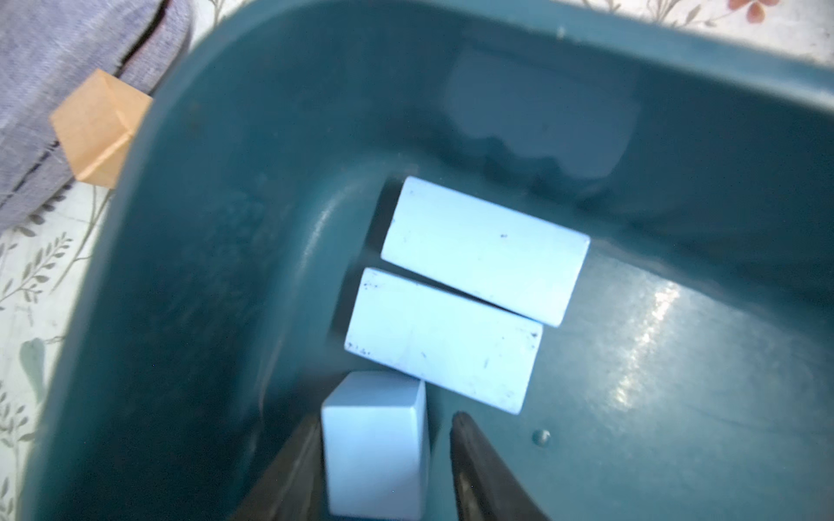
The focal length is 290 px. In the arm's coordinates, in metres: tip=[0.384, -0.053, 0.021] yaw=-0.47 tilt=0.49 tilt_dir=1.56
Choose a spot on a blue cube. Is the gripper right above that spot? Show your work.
Blue cube: pixel (374, 444)
Where the gripper would land: (397, 422)
Gap right in the picture ≈ -0.001 m
Gap up in the picture ≈ 0.005 m (measured in the arm's xy plane; from this camera angle, the point appears below the landing spot)
Picture right, in the arm's axes = (cos(yaw), sin(yaw)) = (cos(-0.47), sin(-0.47)) = (0.892, -0.453)
Picture up, in the arm's axes = (-sin(yaw), cos(yaw)) = (0.453, 0.892)
Move = gap right × picture right + gap up × picture up = -0.001 × (0.892, -0.453) + 0.005 × (0.453, 0.892) = (0.001, 0.005) m
Goal = tip + move = (0.384, -0.053) + (0.001, 0.005) = (0.385, -0.048) m
Distance to move = √(0.001² + 0.005²) = 0.005 m
Lined up (within 0.02 m)? 0.005 < 0.02, so yes
